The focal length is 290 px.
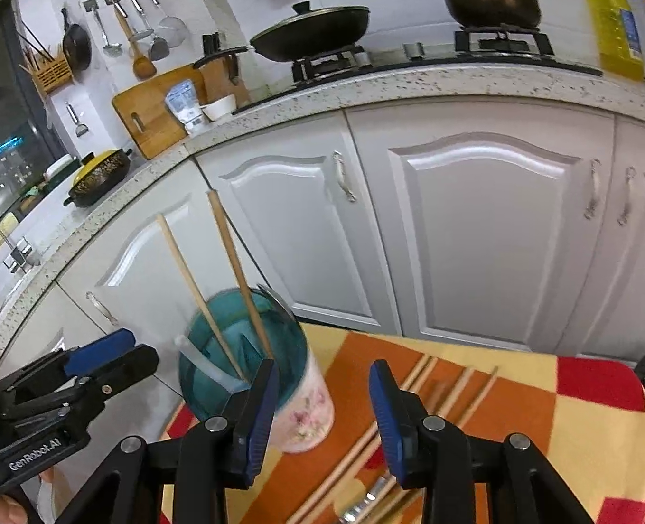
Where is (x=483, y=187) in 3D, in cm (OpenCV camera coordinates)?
(26.4, -12.9, 42.0)

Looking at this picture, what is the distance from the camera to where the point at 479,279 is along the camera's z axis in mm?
551

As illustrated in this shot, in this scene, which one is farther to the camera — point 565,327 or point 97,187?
point 97,187

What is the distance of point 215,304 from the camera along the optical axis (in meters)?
0.257

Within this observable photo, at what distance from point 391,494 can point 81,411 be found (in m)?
0.250

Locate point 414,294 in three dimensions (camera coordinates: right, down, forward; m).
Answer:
(0.223, 0.075, 0.683)

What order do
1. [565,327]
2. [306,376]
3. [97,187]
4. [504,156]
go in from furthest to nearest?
[97,187]
[565,327]
[504,156]
[306,376]

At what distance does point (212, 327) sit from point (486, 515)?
1.018 ft

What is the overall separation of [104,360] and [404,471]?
19.9cm

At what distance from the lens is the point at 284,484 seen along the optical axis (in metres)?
0.232

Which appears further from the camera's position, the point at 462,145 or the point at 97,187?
the point at 97,187

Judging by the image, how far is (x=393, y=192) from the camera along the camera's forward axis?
1.714 feet

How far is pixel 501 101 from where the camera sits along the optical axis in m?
0.308

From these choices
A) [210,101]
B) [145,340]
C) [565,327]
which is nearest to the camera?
[565,327]

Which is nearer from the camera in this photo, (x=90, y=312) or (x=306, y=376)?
(x=306, y=376)

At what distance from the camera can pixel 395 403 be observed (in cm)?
8.4

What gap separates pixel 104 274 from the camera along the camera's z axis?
0.523 metres

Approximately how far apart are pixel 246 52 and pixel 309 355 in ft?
3.929

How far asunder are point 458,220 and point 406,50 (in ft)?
1.083

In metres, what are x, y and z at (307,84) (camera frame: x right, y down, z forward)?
(-0.030, -0.374, 0.533)

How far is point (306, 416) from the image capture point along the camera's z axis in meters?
0.217

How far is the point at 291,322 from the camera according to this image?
0.233m

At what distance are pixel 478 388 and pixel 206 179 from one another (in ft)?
2.545
